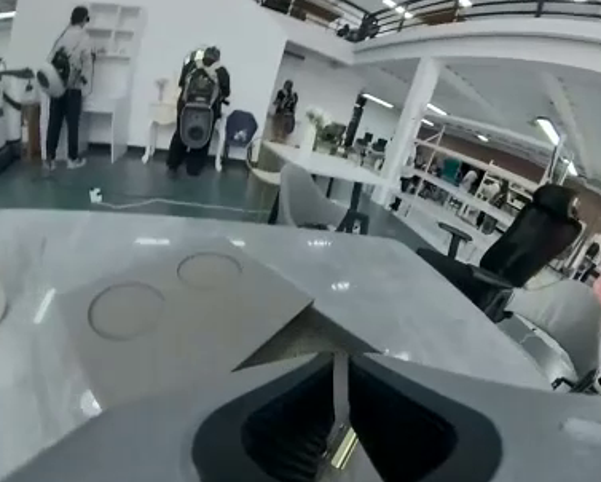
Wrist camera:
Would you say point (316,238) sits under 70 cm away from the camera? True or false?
true

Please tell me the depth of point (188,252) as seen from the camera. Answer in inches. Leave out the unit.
13.1

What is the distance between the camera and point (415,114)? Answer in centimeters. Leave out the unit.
294.4

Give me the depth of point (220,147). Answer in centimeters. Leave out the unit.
309.5

